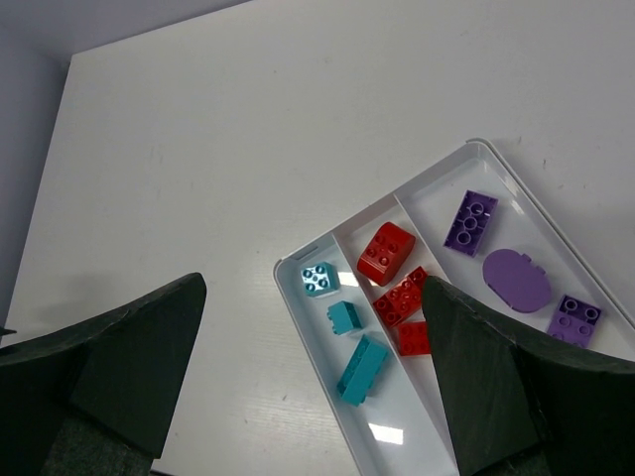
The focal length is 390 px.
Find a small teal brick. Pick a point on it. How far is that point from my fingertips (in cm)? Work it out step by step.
Where the fingertips would meet: at (311, 284), depth: about 14.9 cm
Small teal brick: at (320, 282), depth: about 43.2 cm
Ahead = object depth - fingertip depth = 43.2 - 14.9 = 28.3 cm
Right of the fingertips: about 0.0 cm
Down from the fingertips: about 3.2 cm
Total distance = sqrt(ahead^2 + right^2 + down^2) = sqrt(28.3^2 + 0.0^2 + 3.2^2) = 28.5 cm
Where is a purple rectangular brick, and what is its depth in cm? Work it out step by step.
Pixel: (477, 207)
Opposite edges: (459, 251), (483, 194)
Span in pixels = sqrt((483 - 459)^2 + (251 - 194)^2) = 62 px
Actual span: about 6.2 cm
Distance = focal length * actual span / span in pixels = 390 * 6.2 / 62 = 39.0 cm
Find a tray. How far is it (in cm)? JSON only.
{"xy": [395, 433], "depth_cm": 38.5}
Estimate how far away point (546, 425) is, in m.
0.064
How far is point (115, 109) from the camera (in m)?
0.686
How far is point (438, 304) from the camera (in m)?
0.127
